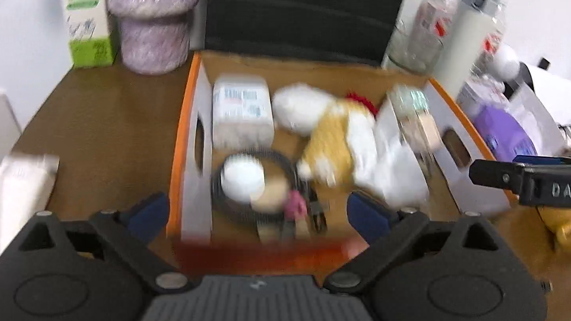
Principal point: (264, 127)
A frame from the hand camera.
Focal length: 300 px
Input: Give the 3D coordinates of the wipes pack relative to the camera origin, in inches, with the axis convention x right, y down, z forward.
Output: (-0.7, -0.5, 12.2)
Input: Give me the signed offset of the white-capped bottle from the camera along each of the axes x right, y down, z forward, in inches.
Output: (-0.6, 2.0, 10.4)
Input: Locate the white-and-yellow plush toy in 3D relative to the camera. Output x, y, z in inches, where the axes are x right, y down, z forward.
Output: (2.5, 0.3, 11.2)
